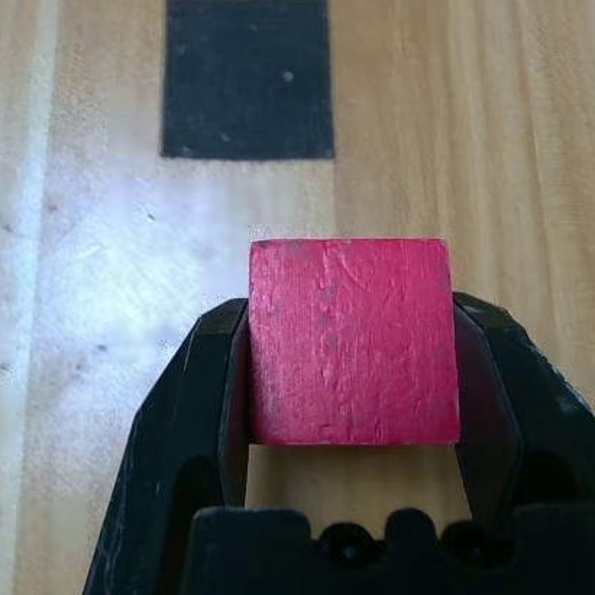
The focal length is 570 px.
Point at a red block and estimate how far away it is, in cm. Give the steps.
Pixel: (349, 316)
Endpoints: (251, 343), (454, 340)
Size in the image = sqrt((454 - 251)**2 + (343 - 340)**2) = 203 px
Actual size ~ 3.8 cm
Distance = focal length * actual size / size in the image = 570 * 3.8 / 203 = 10.7 cm
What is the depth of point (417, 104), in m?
0.16
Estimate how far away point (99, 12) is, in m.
0.17
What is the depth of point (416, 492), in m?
0.14
